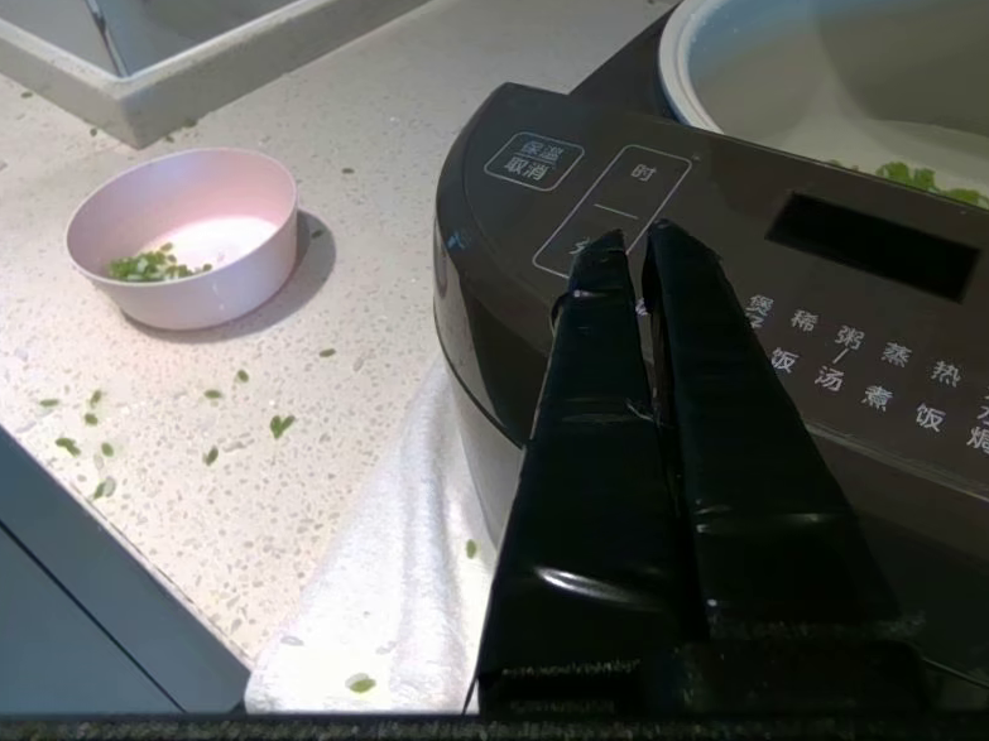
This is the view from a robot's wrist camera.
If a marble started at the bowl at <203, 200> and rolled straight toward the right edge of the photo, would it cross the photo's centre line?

Yes.

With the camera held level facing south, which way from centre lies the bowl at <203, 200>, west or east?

East.

